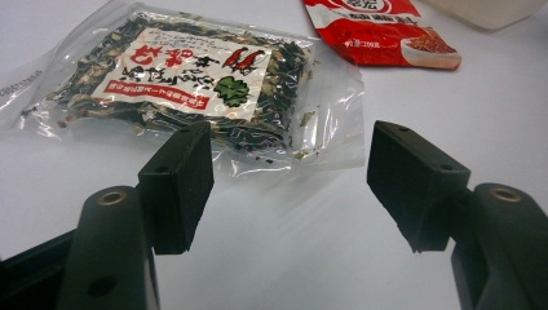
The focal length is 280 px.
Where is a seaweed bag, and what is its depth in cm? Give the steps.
Pixel: (154, 67)
Endpoints: (50, 62), (362, 124)
Size in pixels = √((362 − 50)² + (124 − 62)²) = 318 px
Actual size ≈ 25.2 cm
Depth = focal length × actual size / size in pixels = 280 × 25.2 / 318 = 22.2 cm
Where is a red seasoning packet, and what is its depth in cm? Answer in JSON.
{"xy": [375, 31], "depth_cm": 27.8}
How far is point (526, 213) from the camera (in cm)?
6.4
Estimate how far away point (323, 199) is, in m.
0.183
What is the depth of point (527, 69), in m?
0.306
